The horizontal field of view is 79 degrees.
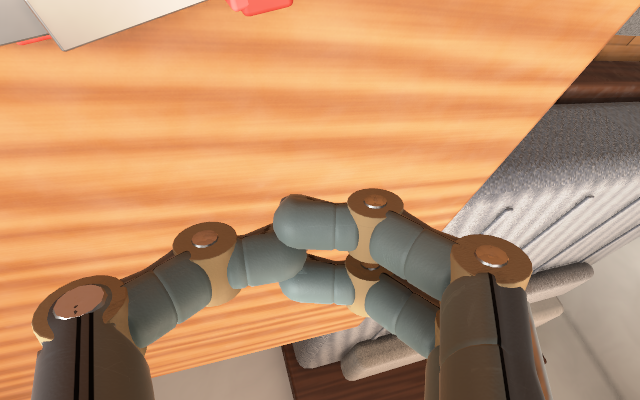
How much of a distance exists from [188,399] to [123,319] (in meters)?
2.536

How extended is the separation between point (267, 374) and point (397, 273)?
2.574 m

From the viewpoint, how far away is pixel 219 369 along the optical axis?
2358 millimetres

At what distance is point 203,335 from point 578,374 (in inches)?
127.20

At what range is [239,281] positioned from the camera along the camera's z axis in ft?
0.308

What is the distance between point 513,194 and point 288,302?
0.735 m

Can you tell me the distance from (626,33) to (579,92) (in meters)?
0.401

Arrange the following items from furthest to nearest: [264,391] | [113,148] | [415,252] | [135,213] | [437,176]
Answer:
[264,391] > [437,176] > [135,213] > [113,148] > [415,252]

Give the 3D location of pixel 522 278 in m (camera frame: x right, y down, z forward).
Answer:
(0.036, 0.014, 0.069)

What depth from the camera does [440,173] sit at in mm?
472

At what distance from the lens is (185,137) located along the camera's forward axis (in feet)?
1.002

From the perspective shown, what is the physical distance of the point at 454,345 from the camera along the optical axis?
61mm

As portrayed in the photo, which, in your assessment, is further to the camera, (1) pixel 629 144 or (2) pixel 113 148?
(1) pixel 629 144

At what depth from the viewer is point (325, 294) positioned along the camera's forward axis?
0.101 meters

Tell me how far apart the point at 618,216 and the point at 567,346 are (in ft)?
6.587

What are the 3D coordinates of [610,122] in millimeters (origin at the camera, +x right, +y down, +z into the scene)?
(1001, -267, 1327)

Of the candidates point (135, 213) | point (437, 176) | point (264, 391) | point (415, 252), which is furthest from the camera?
point (264, 391)

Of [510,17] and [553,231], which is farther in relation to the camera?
[553,231]

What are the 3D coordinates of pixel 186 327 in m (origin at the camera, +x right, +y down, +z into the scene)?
(-0.221, 0.211, 0.638)

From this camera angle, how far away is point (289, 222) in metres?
0.091

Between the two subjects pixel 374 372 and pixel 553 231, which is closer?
pixel 553 231

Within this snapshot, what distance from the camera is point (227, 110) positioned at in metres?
0.296

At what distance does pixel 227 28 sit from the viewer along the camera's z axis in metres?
0.243
